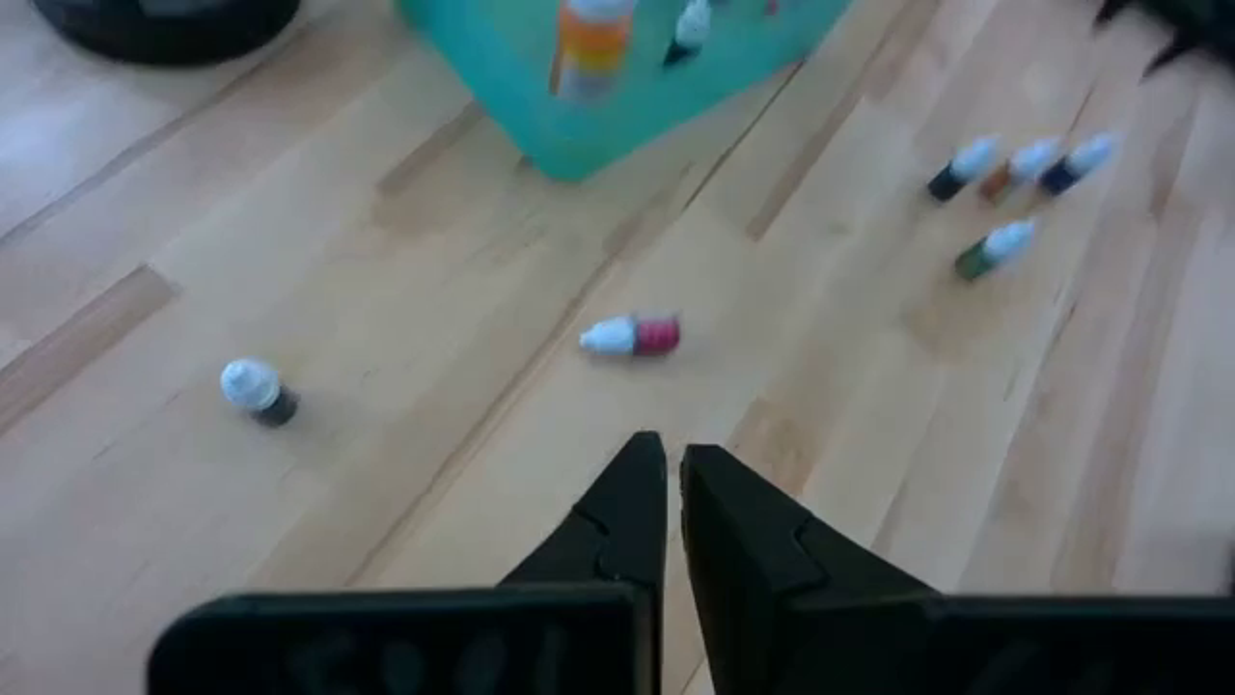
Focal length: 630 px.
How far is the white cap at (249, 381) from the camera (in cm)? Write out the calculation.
True size ≈ 2.0 cm
Opposite edges: (249, 360), (249, 410)
Apparent size = 410 − 360 = 50 px
Depth = focal length × true size / apparent size = 630 × 2.0 / 50 = 25.2 cm
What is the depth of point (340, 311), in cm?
28.8
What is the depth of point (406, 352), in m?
0.29
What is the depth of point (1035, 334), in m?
0.37
